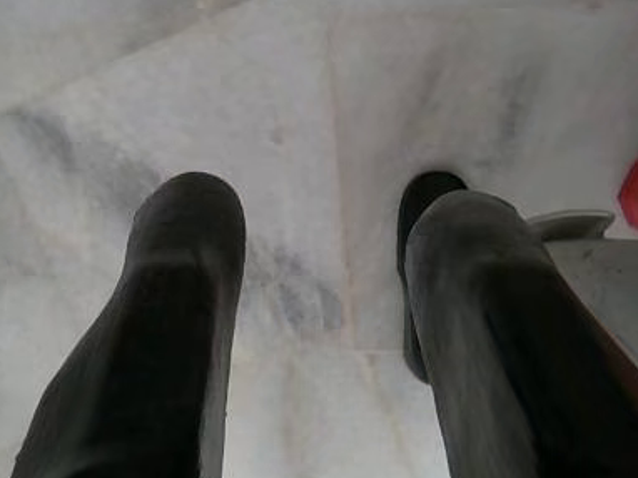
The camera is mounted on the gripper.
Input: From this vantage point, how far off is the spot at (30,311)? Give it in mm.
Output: About 665 mm.
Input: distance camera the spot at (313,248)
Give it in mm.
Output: About 638 mm.
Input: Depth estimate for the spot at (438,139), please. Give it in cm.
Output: About 62.0 cm.
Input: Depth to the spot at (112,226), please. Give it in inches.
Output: About 25.5 in.
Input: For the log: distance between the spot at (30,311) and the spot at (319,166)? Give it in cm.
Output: About 32.2 cm.
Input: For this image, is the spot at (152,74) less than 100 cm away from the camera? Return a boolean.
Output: True
